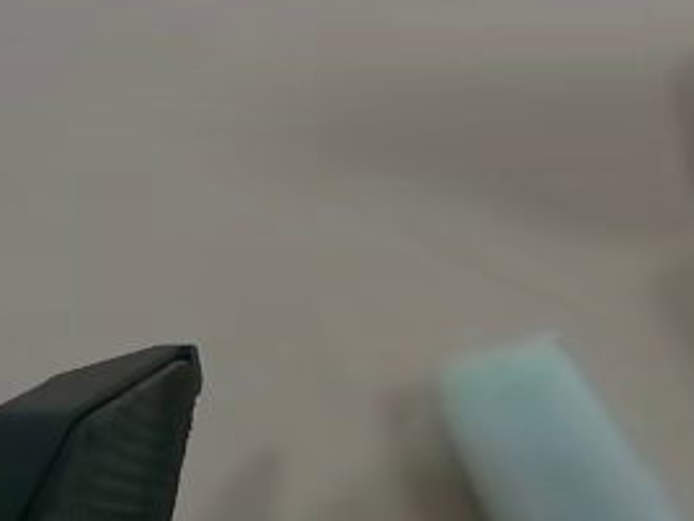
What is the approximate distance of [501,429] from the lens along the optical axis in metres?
0.160

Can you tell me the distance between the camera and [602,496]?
5.88 inches

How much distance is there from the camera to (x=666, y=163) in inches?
8.57

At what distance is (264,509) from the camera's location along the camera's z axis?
15.4 cm

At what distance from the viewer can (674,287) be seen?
18.9cm

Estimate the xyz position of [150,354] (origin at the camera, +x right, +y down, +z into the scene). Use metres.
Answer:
(-0.018, 0.009, 0.095)

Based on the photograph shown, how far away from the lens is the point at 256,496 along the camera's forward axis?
156 millimetres

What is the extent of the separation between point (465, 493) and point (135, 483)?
7.8 centimetres

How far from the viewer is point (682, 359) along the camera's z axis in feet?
0.573

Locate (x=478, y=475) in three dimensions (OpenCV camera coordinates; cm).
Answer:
(2.0, 3.3, 15.6)

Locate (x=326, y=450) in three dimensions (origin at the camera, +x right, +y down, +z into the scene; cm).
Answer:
(-0.3, 3.0, 16.2)

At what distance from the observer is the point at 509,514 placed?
0.149 meters

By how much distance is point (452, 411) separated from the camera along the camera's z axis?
16.4cm
